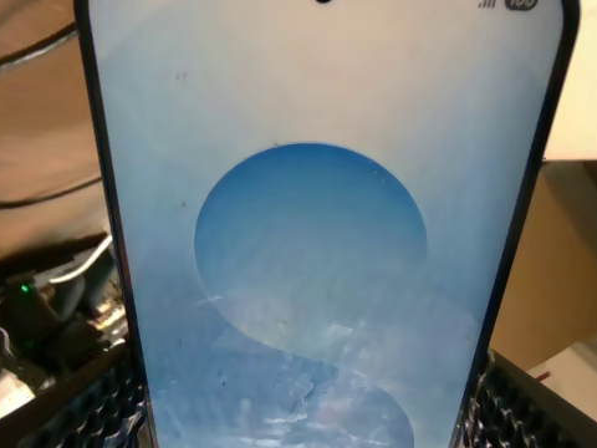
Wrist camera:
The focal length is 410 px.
<question>Is the distance from the camera to the spot at pixel (551,207) smaller than the distance from the camera to the spot at pixel (152,376)?
[A] No [B] Yes</question>
<answer>[A]</answer>
<question>Is the distance from the camera to the spot at pixel (148,349) smaller than the distance from the camera to the spot at pixel (453,128)?
[A] Yes [B] No</question>
<answer>[B]</answer>
<question>Distance of the spot at pixel (156,59) from the lens?
[A] 66 millimetres [B] 34 millimetres</question>
<answer>[A]</answer>
<question>What distance separates the spot at pixel (450,98) from the camera?
[A] 65 millimetres [B] 38 millimetres [C] 112 millimetres</question>
<answer>[A]</answer>
<question>Looking at this photo, what's the depth of the spot at pixel (120,219)?
[A] 77 millimetres [B] 50 millimetres</question>
<answer>[A]</answer>
